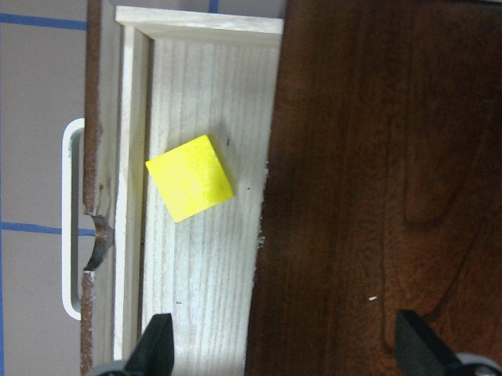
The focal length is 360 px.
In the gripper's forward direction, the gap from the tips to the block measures fourteen centimetres.
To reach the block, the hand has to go left.
